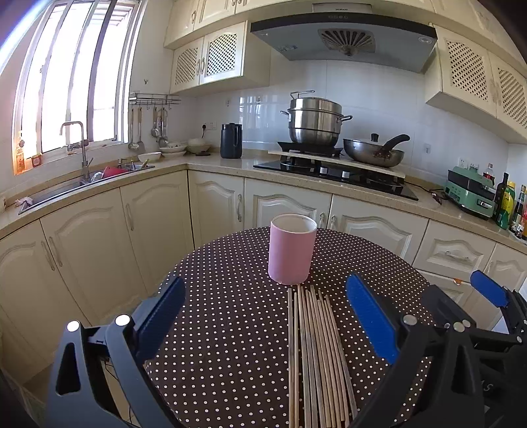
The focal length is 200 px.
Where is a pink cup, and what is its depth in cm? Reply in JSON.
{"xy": [291, 249], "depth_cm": 33.0}
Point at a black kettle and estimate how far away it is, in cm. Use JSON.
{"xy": [231, 141], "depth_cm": 119.3}
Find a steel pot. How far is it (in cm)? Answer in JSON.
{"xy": [314, 120], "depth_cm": 85.7}
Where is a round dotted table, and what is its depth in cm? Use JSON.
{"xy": [230, 296], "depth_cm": 32.5}
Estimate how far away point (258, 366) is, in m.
0.209
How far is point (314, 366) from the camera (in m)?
0.206
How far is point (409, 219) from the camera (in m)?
0.618
